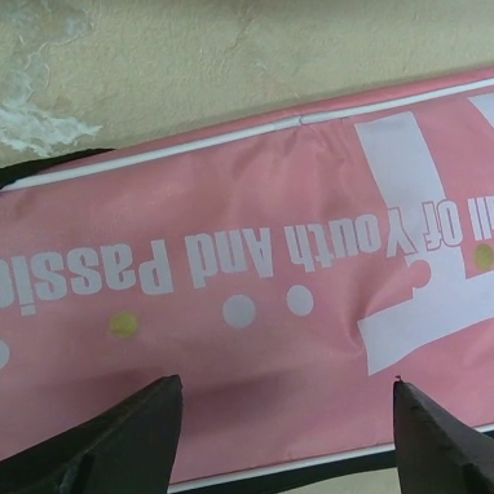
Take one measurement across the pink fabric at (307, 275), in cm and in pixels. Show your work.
Physical span ≈ 14.5 cm
Endpoints: (280, 111), (337, 453)
Span in the image = √((337 - 280)² + (453 - 111)²) = 347 px
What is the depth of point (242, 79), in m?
0.201
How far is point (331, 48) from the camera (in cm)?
21.4
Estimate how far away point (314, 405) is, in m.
0.204
